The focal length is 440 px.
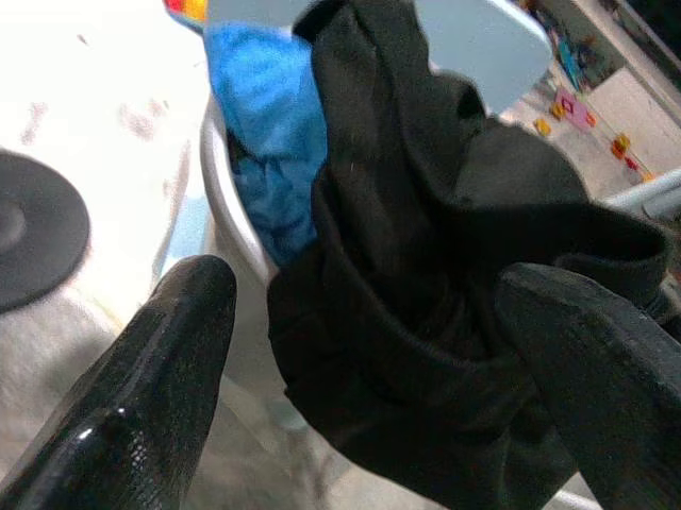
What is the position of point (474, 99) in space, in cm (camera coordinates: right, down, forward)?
(8.7, -10.5, 28.5)

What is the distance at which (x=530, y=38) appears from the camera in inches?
18.10

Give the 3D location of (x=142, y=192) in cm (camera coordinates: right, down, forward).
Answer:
(-40.3, -12.9, 85.4)

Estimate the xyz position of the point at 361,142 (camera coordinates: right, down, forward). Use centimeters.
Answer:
(0.9, -5.8, 22.0)

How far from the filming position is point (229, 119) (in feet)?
0.90

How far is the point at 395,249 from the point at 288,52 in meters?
0.16

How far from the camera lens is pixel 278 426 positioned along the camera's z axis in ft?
2.57

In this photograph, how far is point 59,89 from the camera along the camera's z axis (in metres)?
0.87

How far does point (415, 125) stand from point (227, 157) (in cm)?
12.1

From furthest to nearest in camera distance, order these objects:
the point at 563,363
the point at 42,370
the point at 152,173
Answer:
1. the point at 152,173
2. the point at 42,370
3. the point at 563,363

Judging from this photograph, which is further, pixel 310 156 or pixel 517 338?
pixel 310 156

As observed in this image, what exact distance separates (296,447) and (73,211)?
1.891ft

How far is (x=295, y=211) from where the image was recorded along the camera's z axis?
0.861ft

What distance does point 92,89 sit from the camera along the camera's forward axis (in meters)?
0.91

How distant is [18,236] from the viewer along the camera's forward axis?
0.69 meters

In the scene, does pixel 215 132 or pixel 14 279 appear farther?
pixel 14 279

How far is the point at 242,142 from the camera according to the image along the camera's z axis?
278 mm

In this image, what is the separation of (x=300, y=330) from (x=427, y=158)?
0.11 meters

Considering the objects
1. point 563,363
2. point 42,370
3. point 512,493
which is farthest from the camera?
point 42,370

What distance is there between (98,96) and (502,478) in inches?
40.61

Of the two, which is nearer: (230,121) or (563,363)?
(563,363)

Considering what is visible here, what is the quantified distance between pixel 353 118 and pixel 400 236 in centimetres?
6.7

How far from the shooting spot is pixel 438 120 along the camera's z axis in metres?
0.24
